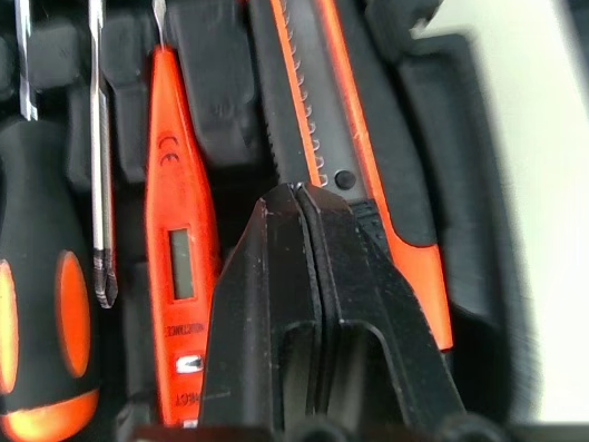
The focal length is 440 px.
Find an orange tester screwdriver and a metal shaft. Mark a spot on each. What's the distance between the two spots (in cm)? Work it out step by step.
Orange tester screwdriver: pixel (183, 238), depth ~ 10.5 cm
Metal shaft: pixel (29, 110), depth ~ 11.9 cm
Gap in the image plane ~ 5.5 cm
Depth gap = 11.9 - 10.5 = 1.4 cm
Total distance = sqrt(gap in the image plane**2 + depth gap**2) = sqrt(5.5**2 + 1.4**2) = 5.7 cm
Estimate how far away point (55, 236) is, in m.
0.110
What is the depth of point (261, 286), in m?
0.063
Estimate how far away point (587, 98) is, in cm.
12.5
